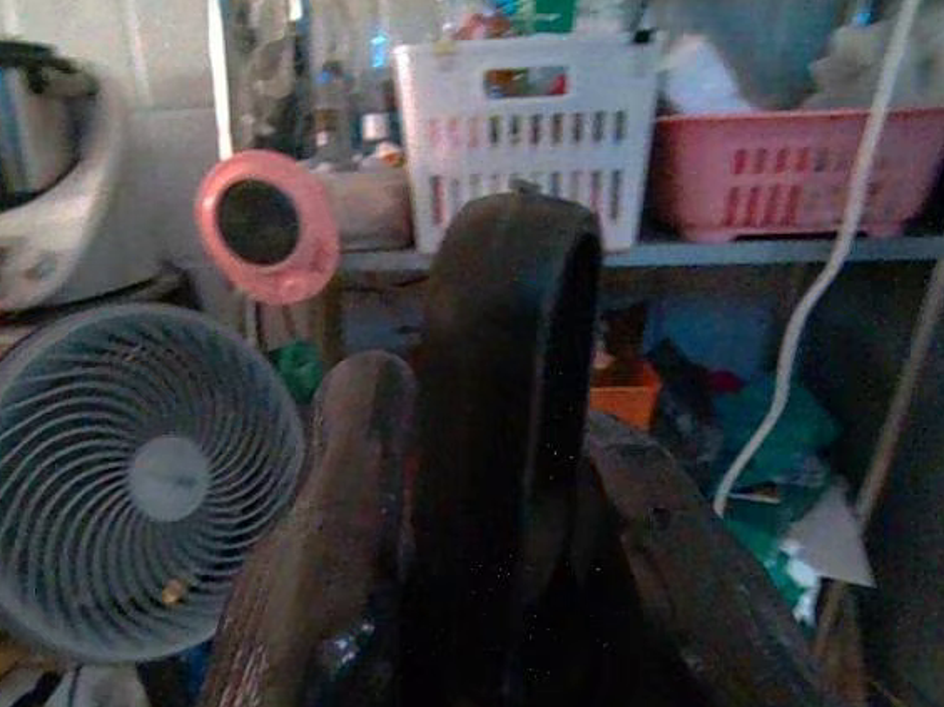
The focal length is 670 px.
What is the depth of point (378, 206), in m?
0.695
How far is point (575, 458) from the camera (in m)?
0.068
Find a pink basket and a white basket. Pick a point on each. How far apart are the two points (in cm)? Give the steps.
Pink basket: pixel (732, 178), depth ≈ 65.0 cm
White basket: pixel (575, 144), depth ≈ 61.7 cm
Offset across the image ≈ 16.2 cm
Depth offset = 65.0 − 61.7 = 3.3 cm
Total distance = √(offset across the image² + depth offset²) = √(16.2² + 3.3²) = 16.5 cm
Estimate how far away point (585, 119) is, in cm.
60.7
